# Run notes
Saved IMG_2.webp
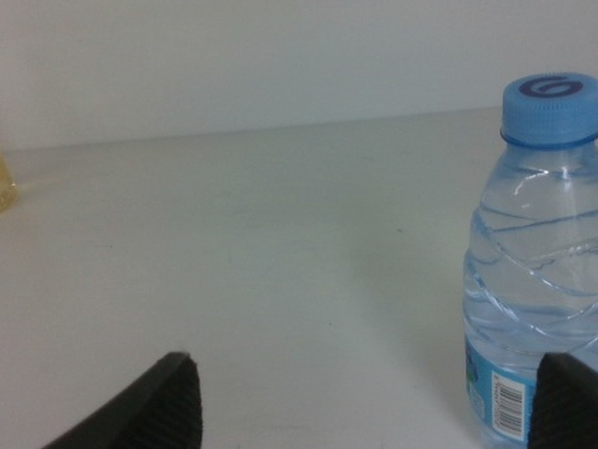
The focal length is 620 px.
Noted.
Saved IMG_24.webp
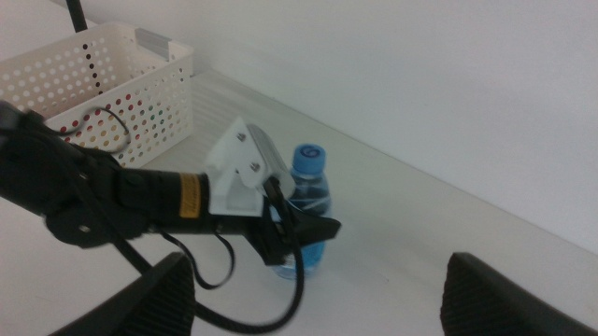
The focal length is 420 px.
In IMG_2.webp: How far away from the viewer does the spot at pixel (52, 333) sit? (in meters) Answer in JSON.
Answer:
{"answer_m": 0.405}
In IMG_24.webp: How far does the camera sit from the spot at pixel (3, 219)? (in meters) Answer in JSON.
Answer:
{"answer_m": 0.542}
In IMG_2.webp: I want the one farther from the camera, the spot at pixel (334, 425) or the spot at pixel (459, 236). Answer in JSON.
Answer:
{"answer": "spot at pixel (459, 236)"}
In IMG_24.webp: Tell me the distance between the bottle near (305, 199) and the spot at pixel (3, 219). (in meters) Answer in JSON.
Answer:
{"answer_m": 0.415}
